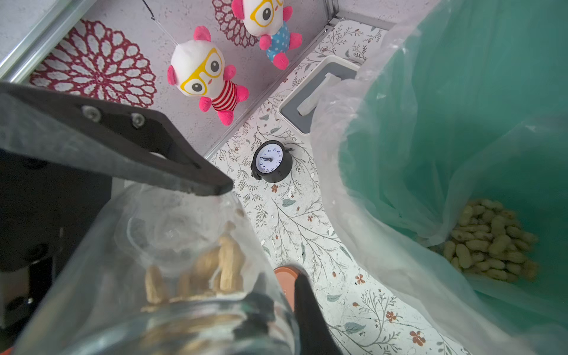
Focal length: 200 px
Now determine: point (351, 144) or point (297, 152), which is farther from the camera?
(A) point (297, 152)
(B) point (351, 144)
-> A
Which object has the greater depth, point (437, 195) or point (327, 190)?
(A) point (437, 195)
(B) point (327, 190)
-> A
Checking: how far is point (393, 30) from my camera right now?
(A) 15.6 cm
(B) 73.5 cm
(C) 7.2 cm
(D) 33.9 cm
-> A
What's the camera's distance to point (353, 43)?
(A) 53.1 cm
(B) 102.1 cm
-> A
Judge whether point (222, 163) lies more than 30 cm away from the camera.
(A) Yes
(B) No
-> A
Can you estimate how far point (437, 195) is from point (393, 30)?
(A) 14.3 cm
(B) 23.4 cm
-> B
